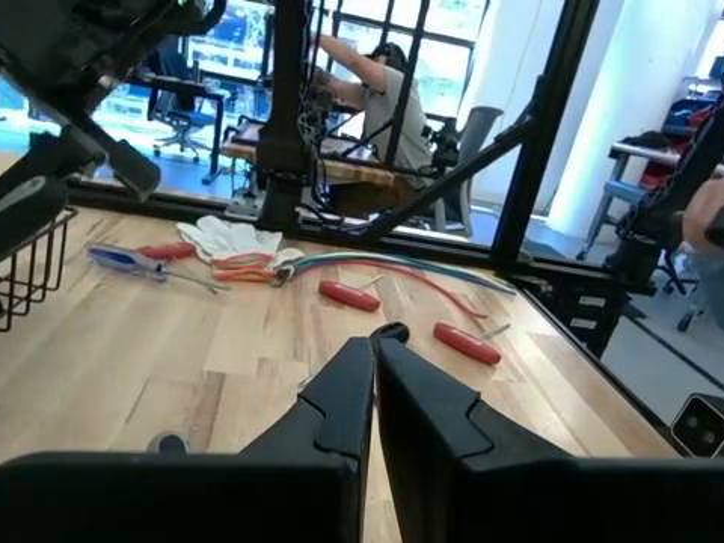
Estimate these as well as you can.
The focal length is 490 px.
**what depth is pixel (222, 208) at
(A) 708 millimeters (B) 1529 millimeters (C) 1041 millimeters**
A

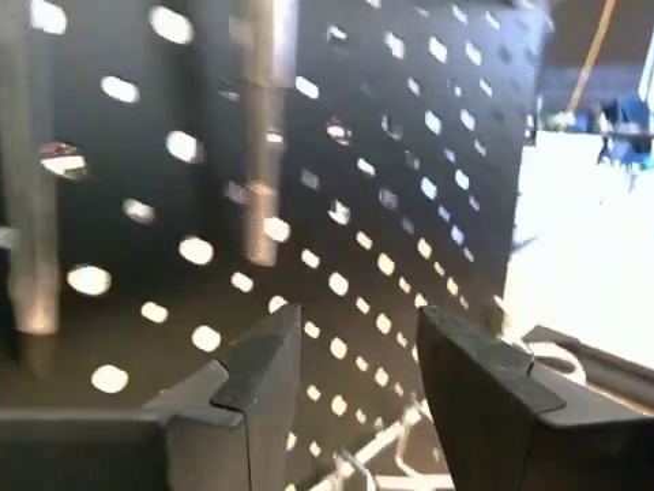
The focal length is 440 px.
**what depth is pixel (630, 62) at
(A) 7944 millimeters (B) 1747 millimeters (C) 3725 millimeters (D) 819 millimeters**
C

